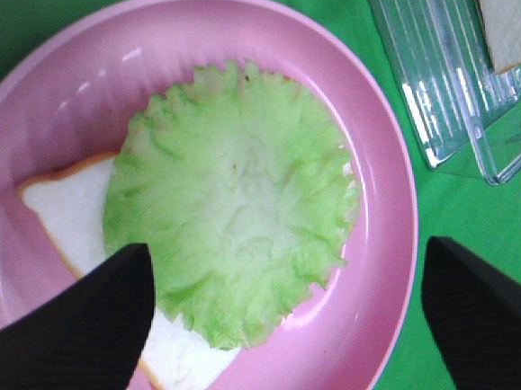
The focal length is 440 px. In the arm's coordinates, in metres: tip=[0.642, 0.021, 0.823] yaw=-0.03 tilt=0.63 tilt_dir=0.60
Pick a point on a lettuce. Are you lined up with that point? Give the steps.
Lettuce: pixel (229, 237)
Where the gripper would land, going straight down: (198, 232)
Offset right in the picture ≈ 0.013 m
Offset up in the picture ≈ -0.004 m
Picture right, in the arm's axes = (cos(yaw), sin(yaw)) = (cos(-0.03), sin(-0.03)) = (1.000, -0.030)
Picture up, in the arm's axes = (-sin(yaw), cos(yaw)) = (0.030, 1.000)
Move = offset right × picture right + offset up × picture up = 0.013 × (1.000, -0.030) + (-0.004) × (0.030, 1.000) = (0.013, -0.004) m
New position = tip + move = (0.642, 0.021) + (0.013, -0.004) = (0.655, 0.017) m
Distance to move = √(0.013² + (-0.004)²) = 0.014 m
Lined up (within 0.02 m)? 0.014 < 0.02, so yes
